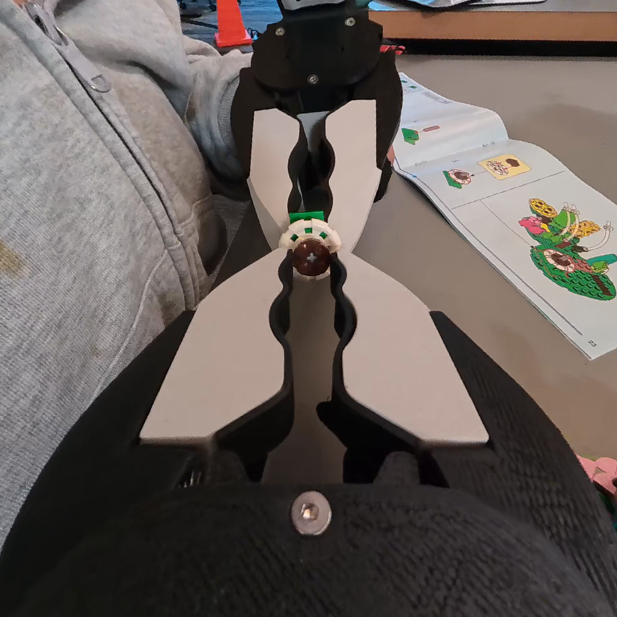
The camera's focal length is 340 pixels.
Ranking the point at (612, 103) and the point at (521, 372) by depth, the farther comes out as the point at (612, 103).
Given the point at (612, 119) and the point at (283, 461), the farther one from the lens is the point at (612, 119).
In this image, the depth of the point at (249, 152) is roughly 174mm.
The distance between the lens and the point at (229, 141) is 251mm.
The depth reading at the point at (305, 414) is 173mm.
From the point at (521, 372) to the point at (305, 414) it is 113mm.
